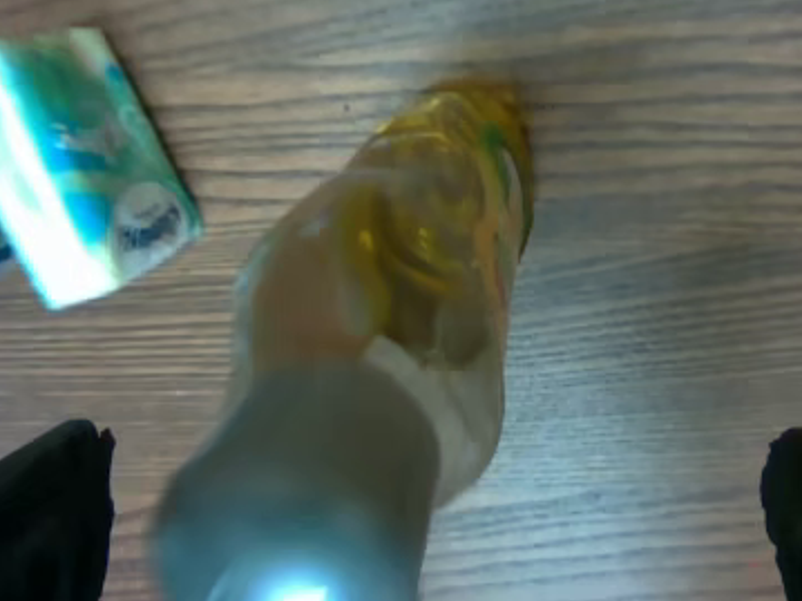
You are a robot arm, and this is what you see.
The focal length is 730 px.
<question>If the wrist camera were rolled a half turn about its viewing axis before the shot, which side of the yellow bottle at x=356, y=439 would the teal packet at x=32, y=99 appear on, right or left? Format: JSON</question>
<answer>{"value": "right"}</answer>
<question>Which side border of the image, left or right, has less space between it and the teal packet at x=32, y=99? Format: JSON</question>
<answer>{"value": "left"}</answer>
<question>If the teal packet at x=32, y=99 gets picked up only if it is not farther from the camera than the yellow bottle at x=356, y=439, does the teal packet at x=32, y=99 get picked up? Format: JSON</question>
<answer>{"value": "no"}</answer>
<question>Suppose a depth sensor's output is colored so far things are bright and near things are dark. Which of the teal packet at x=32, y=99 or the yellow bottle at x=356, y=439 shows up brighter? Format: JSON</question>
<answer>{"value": "the teal packet"}</answer>
